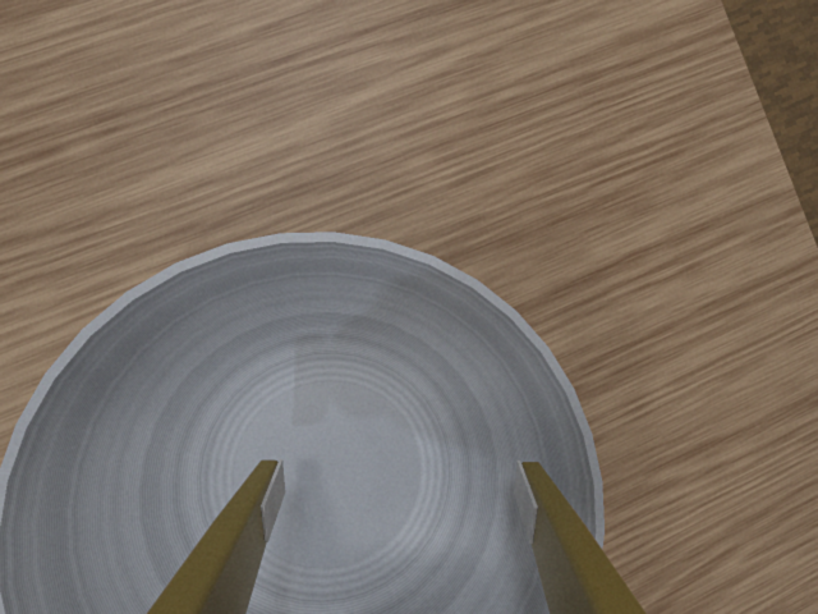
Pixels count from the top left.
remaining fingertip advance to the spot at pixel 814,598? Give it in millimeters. 30mm.
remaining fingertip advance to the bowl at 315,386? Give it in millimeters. 39mm.
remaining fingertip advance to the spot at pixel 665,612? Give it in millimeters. 22mm.
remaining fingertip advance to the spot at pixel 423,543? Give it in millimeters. 19mm.
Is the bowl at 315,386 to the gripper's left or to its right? Left.
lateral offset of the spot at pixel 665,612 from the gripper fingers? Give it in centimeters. 12.3cm to the right.
